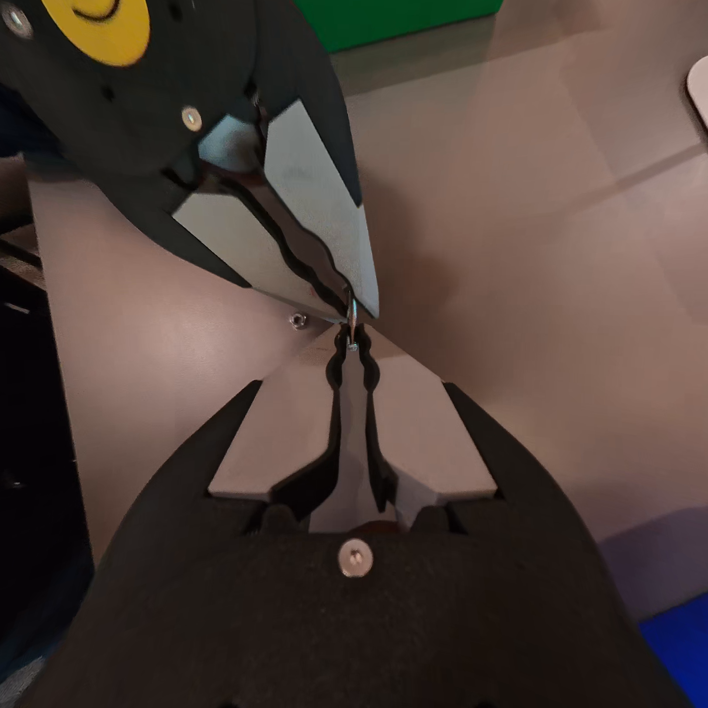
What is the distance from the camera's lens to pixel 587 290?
201 millimetres

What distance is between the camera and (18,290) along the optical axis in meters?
0.42

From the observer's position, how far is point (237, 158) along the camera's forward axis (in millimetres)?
126

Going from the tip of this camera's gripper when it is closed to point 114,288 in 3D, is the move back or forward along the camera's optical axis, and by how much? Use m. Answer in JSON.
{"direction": "forward", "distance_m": 0.059}

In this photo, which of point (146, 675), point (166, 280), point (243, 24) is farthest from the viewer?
point (166, 280)

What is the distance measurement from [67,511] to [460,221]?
0.41 metres

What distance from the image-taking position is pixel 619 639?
44 millimetres

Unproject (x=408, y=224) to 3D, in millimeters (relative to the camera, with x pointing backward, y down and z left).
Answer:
(-214, -94, -39)

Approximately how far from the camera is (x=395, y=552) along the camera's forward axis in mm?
50

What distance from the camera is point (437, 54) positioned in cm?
24.0

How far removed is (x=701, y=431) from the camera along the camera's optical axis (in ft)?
0.60

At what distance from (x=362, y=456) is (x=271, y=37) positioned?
0.622ft

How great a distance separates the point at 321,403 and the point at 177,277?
18.4 cm

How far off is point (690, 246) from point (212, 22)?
0.30m

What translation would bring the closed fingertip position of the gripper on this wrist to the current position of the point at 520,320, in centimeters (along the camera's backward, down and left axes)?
(-4.6, -0.8, -11.2)

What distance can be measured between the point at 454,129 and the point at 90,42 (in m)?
0.22

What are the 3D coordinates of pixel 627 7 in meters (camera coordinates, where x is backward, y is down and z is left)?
(-0.242, -0.282, -0.223)

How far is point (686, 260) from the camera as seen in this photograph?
0.20 meters

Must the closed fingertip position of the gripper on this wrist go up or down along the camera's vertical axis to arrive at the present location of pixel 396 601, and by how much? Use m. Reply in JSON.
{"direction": "down", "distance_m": 0.052}

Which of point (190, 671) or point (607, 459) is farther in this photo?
point (607, 459)

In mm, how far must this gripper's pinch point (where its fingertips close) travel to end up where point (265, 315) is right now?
81

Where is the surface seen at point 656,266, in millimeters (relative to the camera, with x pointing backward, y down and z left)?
(-202, -60, -205)

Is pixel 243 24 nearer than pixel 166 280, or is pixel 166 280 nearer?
pixel 243 24

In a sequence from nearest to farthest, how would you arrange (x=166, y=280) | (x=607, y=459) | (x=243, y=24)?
(x=243, y=24) → (x=607, y=459) → (x=166, y=280)

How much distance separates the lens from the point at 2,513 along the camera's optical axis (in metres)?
0.23

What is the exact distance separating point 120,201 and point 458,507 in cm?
14.8

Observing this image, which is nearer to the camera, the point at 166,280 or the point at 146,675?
the point at 146,675
